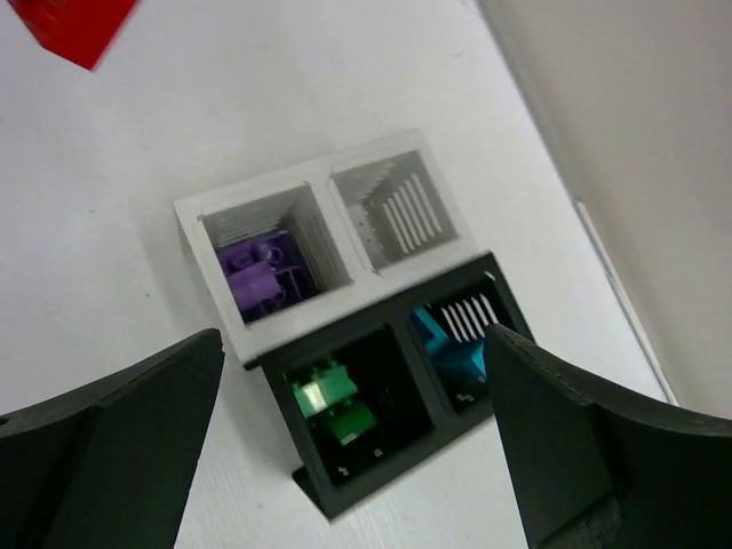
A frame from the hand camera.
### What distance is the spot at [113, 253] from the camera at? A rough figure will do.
37 cm

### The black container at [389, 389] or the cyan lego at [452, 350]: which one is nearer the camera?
the black container

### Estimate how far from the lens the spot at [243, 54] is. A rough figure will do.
45 cm

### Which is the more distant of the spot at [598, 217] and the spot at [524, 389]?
the spot at [598, 217]

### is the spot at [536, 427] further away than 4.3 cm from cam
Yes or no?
yes

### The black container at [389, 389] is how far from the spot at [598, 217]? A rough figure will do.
40 cm

